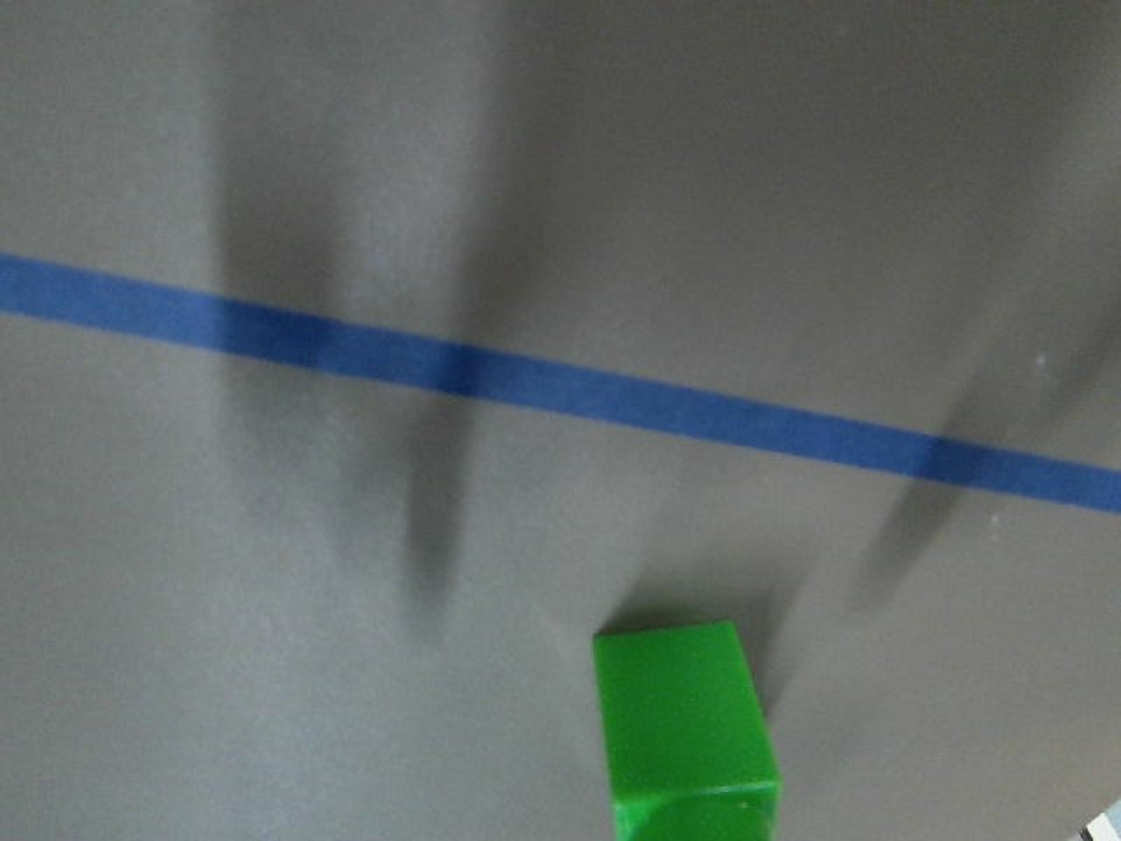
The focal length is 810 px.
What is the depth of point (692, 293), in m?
0.127
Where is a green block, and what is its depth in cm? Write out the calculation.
Pixel: (690, 761)
Edge pixels: (606, 747), (764, 727)
Span in pixels = √((764 - 606)² + (747 - 727)²) = 159 px
True span ≈ 3.1 cm
Distance = focal length · true span / span in pixels = 810 · 3.1 / 159 = 15.8 cm
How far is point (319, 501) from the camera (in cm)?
14.7
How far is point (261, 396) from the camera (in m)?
0.132
